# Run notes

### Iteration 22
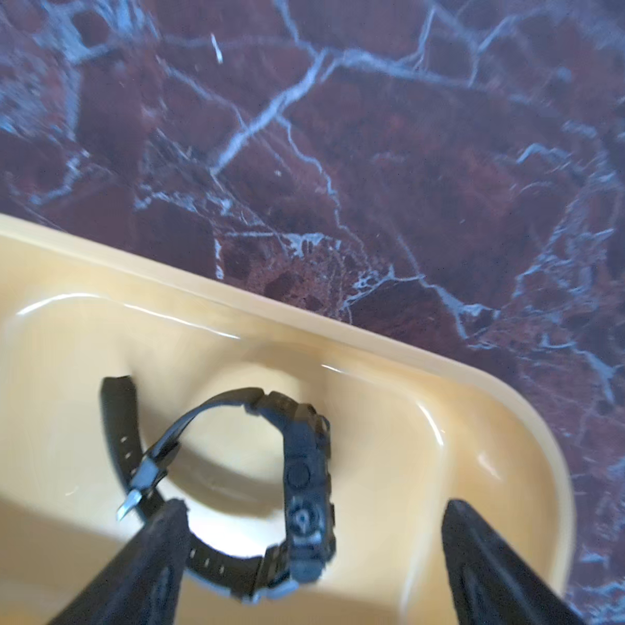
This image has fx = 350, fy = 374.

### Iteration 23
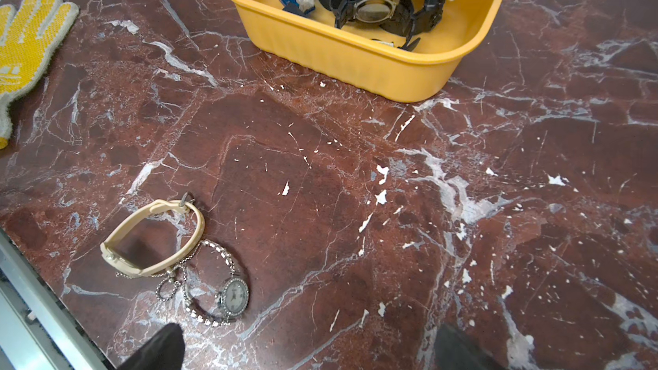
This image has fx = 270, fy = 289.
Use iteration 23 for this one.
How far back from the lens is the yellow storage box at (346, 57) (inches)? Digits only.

9.1

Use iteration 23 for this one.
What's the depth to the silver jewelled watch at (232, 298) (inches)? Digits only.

7.7

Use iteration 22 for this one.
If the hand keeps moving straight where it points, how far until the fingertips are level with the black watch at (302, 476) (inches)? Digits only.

0.9

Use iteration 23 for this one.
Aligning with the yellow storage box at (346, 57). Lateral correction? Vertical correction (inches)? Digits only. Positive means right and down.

[1.3, -3.0]

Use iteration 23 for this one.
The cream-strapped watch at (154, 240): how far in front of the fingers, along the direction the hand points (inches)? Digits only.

4.9

